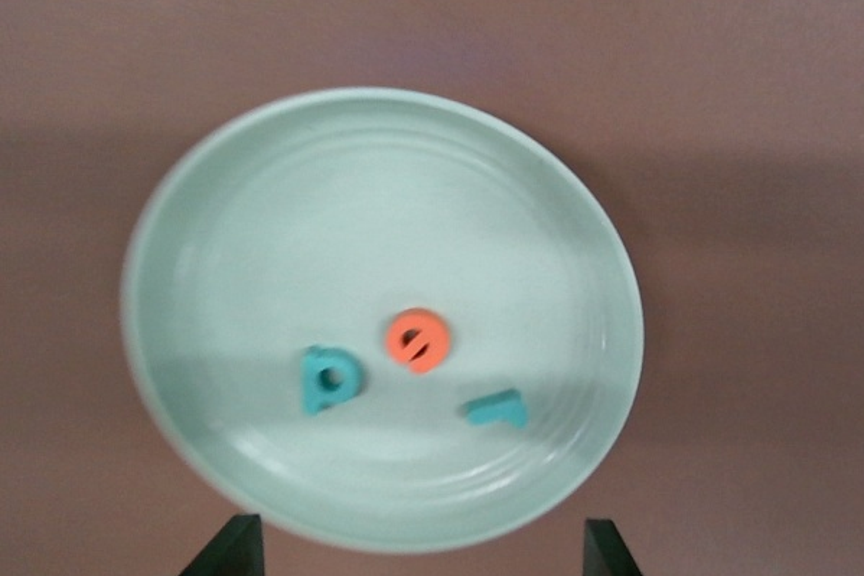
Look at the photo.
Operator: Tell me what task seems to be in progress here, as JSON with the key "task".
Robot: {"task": "probably picking up small letter-shaped pieces from a dish or placing them in it"}
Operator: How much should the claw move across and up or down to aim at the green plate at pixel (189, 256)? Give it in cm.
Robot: Left by 9.4 cm; up by 8.1 cm
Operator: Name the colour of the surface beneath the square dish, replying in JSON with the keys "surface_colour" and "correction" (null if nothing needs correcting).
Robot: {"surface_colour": "brown", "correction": "The dish is round, not square."}
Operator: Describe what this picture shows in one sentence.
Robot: A pale green dish holding three small letter-shaped pieces, one orange and two teal, sits on a brown surface, with the dark tips of a gripper at the bottom edge.
